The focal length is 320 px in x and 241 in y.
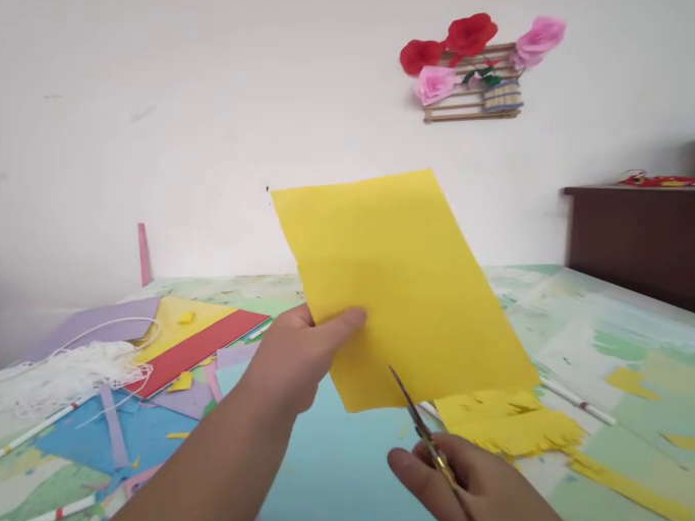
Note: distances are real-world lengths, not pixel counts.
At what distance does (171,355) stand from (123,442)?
178 millimetres

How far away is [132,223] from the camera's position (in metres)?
0.93

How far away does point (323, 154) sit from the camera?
98.2 centimetres

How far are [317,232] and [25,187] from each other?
1298 millimetres

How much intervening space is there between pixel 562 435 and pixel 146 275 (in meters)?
1.07

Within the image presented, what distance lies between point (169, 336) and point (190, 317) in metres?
0.09

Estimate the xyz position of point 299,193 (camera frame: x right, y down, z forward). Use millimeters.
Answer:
(-38, -70, 242)

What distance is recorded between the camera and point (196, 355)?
20.95 inches

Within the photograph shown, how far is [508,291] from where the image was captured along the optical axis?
84.1cm

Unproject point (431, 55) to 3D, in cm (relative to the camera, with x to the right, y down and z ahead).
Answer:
(20.3, -65.5, 74.4)

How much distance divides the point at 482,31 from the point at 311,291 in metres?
0.90

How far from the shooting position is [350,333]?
0.809ft

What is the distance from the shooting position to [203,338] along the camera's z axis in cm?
58.9

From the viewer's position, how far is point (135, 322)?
25.57 inches

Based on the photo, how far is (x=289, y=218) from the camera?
24.1 cm

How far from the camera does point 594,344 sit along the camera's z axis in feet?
2.03

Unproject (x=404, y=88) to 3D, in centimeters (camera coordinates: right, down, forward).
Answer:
(17.0, -67.5, 91.6)
